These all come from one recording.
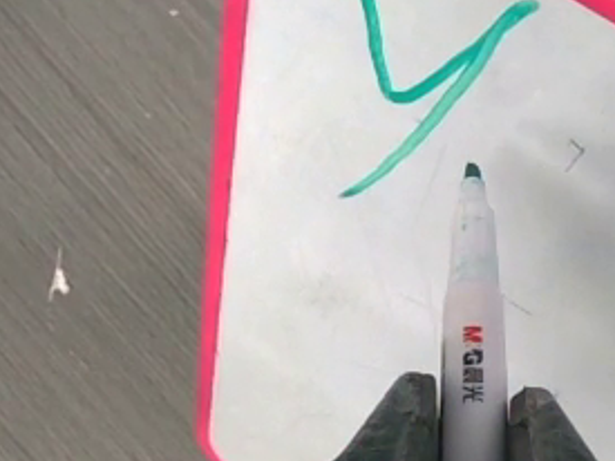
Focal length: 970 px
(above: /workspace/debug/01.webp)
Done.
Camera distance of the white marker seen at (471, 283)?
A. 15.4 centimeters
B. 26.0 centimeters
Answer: A
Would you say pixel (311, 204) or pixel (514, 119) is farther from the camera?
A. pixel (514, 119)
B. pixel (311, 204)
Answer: B
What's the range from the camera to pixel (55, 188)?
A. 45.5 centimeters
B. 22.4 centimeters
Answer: A
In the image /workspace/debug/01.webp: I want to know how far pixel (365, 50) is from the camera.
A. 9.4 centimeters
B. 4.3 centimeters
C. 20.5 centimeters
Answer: C
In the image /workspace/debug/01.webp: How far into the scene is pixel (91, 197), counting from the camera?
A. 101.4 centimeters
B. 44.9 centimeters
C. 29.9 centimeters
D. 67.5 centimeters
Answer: B
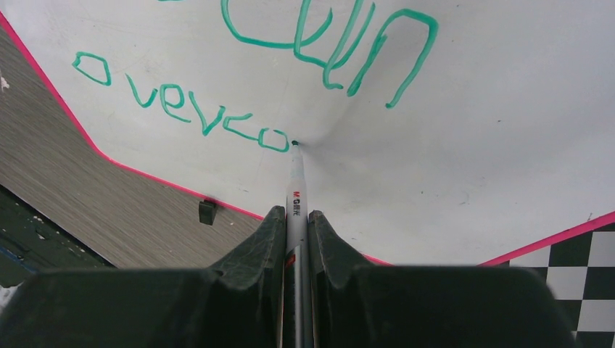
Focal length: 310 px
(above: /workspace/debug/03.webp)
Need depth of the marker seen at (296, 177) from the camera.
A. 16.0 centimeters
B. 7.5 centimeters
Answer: A
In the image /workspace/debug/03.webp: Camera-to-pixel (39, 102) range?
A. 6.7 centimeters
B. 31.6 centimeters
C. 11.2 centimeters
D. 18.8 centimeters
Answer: B
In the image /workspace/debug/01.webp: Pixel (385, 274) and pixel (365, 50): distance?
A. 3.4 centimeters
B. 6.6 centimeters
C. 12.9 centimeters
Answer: B
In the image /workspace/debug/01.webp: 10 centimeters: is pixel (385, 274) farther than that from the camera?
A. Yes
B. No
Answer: A
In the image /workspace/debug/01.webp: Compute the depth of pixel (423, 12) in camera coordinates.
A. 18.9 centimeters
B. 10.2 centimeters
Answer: A
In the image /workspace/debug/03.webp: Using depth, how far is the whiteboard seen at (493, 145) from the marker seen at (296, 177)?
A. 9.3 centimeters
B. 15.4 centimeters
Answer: A
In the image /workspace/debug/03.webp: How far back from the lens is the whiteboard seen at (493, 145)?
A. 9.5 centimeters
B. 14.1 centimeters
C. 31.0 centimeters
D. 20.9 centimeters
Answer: B
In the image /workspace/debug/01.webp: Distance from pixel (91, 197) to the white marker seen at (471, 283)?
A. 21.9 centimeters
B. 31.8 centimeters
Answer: B
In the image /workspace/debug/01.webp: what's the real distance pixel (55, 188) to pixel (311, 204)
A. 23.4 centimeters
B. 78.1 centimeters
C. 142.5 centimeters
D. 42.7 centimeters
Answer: A
